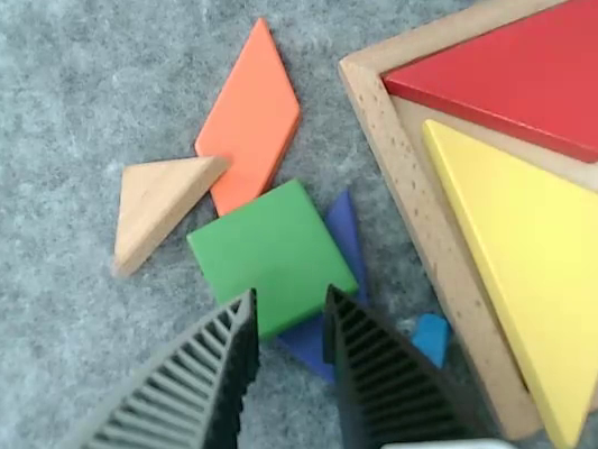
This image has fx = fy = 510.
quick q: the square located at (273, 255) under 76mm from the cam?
No.

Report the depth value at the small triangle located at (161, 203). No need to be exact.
154mm.

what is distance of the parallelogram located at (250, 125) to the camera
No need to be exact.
158mm.

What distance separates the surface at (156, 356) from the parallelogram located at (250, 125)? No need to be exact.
82mm.

